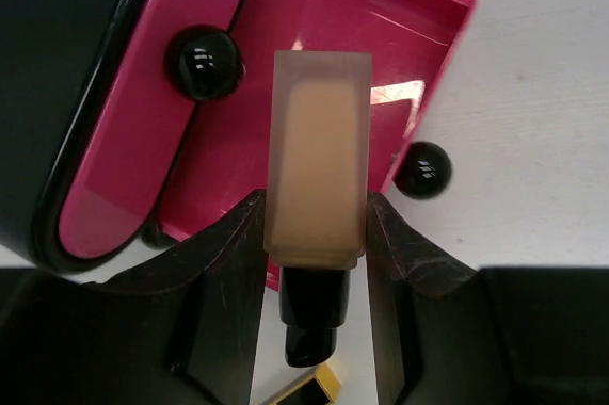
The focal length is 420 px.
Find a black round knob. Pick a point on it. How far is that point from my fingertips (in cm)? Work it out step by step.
Where the fingertips would meet: at (318, 200), depth ≈ 14.9 cm
Black round knob: at (425, 171), depth ≈ 20.4 cm
Ahead = object depth − fingertip depth = 20.4 − 14.9 = 5.5 cm
Right of the fingertips ≈ 5.0 cm
Down from the fingertips ≈ -0.8 cm
Distance = √(ahead² + right² + down²) = √(5.5² + 5.0² + (-0.8)²) = 7.5 cm
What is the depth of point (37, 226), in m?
0.143
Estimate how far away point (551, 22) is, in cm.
27.9
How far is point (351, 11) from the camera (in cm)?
23.2
